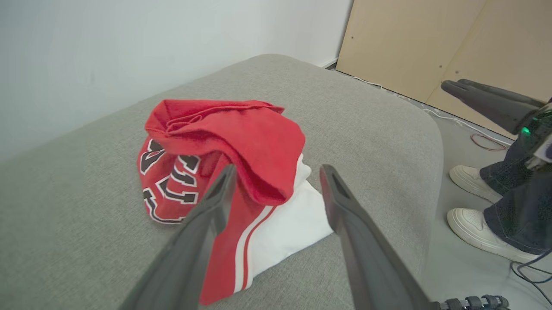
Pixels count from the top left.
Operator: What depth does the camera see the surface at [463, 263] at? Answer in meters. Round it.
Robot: 0.68 metres
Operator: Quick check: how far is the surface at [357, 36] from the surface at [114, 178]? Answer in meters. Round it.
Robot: 1.43 metres
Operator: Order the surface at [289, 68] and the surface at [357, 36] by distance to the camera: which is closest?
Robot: the surface at [289, 68]
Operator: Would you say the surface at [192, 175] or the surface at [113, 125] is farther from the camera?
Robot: the surface at [113, 125]
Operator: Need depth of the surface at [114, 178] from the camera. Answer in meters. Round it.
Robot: 0.23 metres
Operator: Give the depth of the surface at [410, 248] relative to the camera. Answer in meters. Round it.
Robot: 0.22 metres
